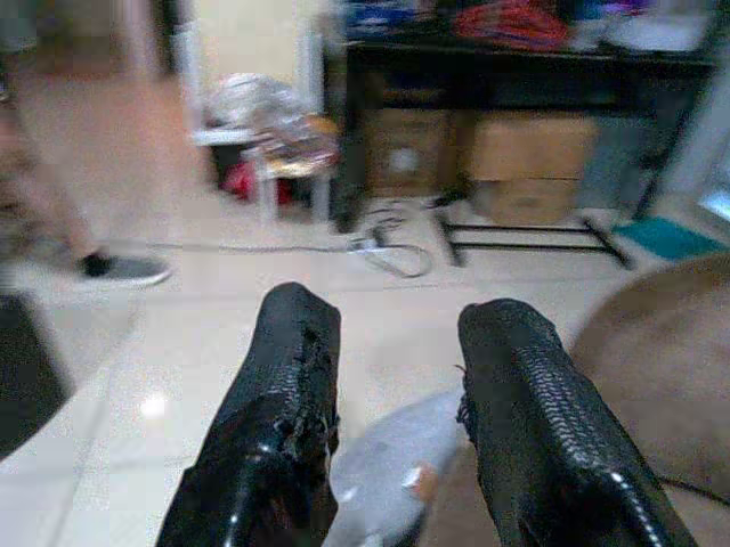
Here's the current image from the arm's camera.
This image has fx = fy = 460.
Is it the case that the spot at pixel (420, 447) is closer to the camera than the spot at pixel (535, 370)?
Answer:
No
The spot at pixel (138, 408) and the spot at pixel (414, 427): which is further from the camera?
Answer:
The spot at pixel (138, 408)
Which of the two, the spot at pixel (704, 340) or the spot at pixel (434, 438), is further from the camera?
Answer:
The spot at pixel (434, 438)
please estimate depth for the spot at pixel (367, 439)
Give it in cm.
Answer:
70.4 centimetres
